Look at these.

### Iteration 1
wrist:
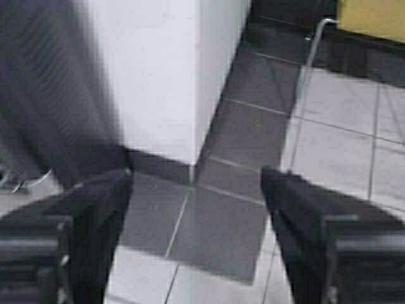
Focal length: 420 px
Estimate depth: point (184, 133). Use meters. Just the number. 1.037

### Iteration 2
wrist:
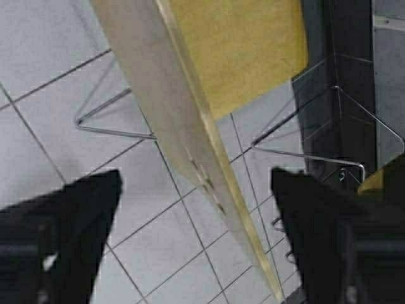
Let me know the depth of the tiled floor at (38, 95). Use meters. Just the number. 0.951
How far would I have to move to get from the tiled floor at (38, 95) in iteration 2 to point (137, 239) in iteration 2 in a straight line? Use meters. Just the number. 0.527
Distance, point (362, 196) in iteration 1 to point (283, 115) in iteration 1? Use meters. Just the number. 0.407
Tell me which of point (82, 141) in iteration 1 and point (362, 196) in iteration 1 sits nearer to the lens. point (82, 141) in iteration 1
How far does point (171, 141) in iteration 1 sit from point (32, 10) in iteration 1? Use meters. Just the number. 0.512
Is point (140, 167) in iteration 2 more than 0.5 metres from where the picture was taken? Yes.
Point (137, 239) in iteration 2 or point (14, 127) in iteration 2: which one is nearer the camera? point (14, 127) in iteration 2
